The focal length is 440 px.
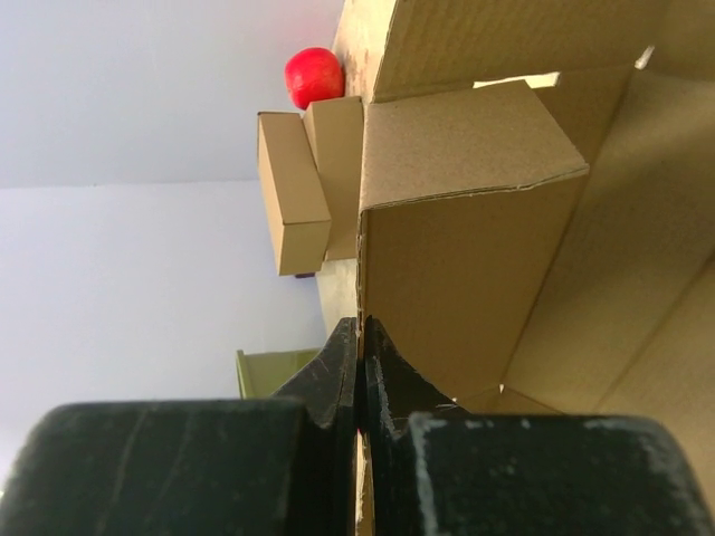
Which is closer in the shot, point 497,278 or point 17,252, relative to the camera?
point 497,278

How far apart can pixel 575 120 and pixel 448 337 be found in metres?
0.109

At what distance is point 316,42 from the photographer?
0.593 meters

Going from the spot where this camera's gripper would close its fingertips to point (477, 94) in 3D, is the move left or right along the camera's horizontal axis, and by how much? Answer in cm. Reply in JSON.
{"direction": "right", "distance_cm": 3.6}

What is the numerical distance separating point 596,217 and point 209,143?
0.713 m

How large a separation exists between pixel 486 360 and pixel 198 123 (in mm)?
648

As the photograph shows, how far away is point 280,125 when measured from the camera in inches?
20.65

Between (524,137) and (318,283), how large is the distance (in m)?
0.744

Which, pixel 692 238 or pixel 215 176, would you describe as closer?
pixel 692 238

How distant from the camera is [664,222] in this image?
18.2 cm

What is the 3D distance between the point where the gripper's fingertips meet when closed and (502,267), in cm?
8.7

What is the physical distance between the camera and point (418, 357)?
205 mm

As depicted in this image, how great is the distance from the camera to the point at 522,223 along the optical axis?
195 millimetres

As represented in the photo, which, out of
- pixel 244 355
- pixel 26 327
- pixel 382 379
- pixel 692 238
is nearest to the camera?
pixel 382 379

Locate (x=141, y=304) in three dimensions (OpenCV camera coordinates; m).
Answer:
(-0.408, 0.053, 0.791)

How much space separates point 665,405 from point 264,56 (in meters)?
0.607

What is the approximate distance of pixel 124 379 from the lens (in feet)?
2.459

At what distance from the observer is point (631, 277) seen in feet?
0.647

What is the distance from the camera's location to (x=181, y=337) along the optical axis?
79.6 cm

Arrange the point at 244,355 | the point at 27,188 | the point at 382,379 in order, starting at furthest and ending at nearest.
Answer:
the point at 27,188, the point at 244,355, the point at 382,379

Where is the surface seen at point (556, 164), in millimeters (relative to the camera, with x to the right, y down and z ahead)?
(47, -27, 108)

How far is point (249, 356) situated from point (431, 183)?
1.963ft

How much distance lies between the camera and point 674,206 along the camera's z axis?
0.177 metres

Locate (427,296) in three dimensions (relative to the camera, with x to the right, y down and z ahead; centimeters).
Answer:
(2.6, 0.9, 18.6)

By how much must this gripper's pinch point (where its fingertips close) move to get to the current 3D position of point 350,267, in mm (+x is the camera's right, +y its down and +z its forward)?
(-22, -29, 491)

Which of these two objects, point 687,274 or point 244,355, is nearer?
point 687,274

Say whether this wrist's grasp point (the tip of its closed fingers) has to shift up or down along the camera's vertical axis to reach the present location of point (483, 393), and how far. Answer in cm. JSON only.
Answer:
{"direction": "down", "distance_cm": 5.2}
